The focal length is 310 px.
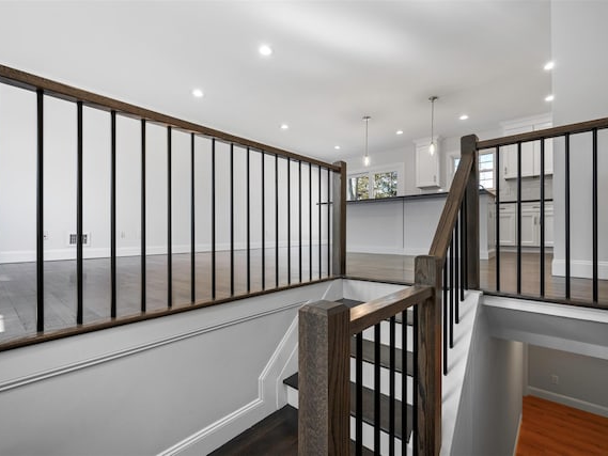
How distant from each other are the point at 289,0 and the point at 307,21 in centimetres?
31

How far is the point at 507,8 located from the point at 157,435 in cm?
396

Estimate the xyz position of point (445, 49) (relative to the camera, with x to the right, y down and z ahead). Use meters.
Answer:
(1.52, -1.91, 3.22)

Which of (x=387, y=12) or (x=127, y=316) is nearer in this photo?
(x=127, y=316)

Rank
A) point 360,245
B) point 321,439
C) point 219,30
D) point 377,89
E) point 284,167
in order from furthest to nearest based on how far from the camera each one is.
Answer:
point 284,167
point 360,245
point 377,89
point 219,30
point 321,439

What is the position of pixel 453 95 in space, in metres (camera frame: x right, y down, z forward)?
(2.13, -1.89, 4.27)

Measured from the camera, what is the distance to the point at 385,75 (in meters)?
3.80

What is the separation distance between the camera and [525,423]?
12.7 ft

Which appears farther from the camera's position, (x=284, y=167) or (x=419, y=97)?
(x=284, y=167)

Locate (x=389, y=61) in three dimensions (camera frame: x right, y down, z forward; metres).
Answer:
(0.99, -1.92, 3.50)

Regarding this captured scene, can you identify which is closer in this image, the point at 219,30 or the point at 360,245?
the point at 219,30

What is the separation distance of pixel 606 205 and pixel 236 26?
3.52m

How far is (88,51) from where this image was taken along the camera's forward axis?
132 inches

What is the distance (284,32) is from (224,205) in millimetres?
3864

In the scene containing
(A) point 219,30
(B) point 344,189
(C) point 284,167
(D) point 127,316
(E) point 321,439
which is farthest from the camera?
(C) point 284,167

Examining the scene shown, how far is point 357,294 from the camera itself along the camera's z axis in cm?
248

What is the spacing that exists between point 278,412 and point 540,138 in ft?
7.54

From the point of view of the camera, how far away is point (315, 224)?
25.5ft

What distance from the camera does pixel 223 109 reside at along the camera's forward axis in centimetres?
495

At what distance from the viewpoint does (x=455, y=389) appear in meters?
1.42

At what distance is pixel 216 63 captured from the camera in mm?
3600

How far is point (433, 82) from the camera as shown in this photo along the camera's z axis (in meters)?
3.93

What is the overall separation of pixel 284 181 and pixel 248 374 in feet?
19.8
